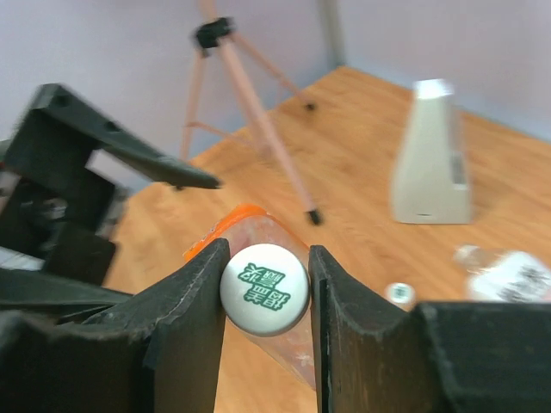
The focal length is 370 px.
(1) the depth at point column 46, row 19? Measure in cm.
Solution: around 58.3 cm
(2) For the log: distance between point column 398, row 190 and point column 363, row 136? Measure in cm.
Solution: around 22.7 cm
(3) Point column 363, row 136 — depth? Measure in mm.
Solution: around 703 mm
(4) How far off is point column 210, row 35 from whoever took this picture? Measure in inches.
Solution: around 20.3 in
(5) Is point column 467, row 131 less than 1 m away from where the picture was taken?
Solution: yes
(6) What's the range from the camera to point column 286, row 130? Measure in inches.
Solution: around 31.0 in
